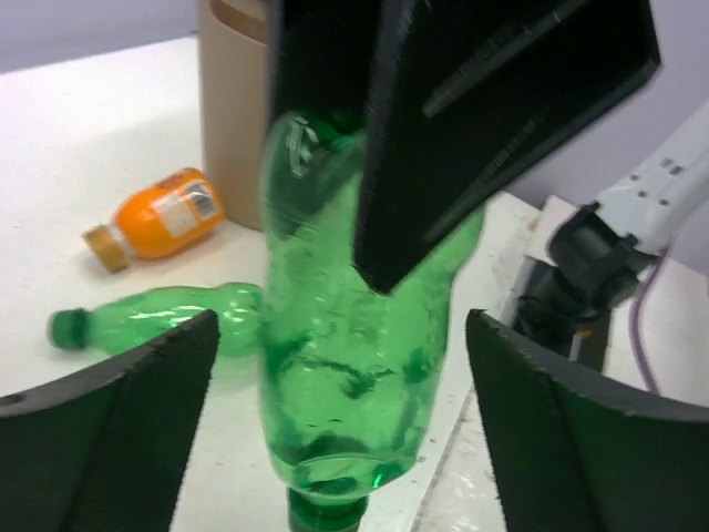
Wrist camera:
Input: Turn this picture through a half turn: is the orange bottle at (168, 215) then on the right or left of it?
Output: Right.
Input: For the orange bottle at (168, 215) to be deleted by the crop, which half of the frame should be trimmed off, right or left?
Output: Left.
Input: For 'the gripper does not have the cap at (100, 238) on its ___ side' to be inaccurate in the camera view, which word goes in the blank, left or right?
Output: Left.
